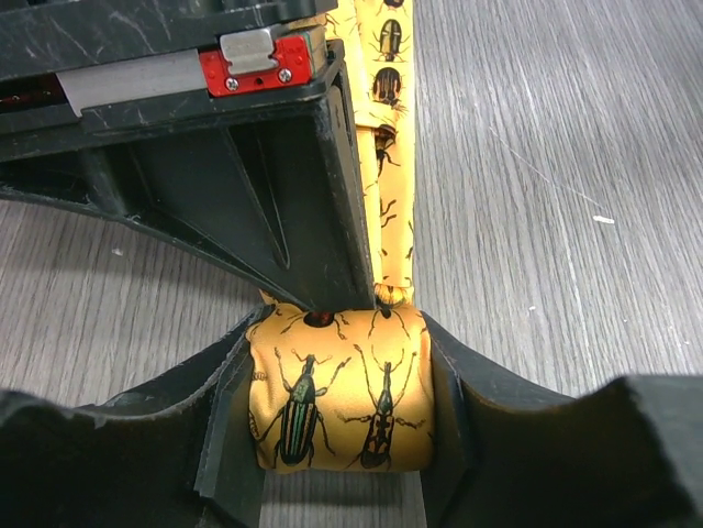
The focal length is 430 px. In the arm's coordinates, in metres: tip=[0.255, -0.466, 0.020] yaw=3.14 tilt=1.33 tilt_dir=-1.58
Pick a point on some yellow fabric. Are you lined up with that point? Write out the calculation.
Yellow fabric: pixel (353, 345)
Spot straight below the gripper: (342, 319)
Offset right in the image ≈ 0.002 m
Offset up in the image ≈ -0.020 m
Image right, in the arm's axes = (cos(yaw), sin(yaw)) = (cos(3.14), sin(3.14)) = (-1.000, 0.002)
Image up, in the arm's axes = (-sin(yaw), cos(yaw)) = (-0.002, -1.000)
Move = offset right × image right + offset up × image up = 0.002 × (-1.000, 0.002) + (-0.020) × (-0.002, -1.000) = (-0.002, 0.020) m
Goal = tip + move = (0.255, -0.466) + (-0.002, 0.020) = (0.253, -0.446) m
Length of the move = √((-0.002)² + 0.020²) = 0.02010 m
Lined up (within 0.02 m)? 0.02010 ≥ 0.02, so no
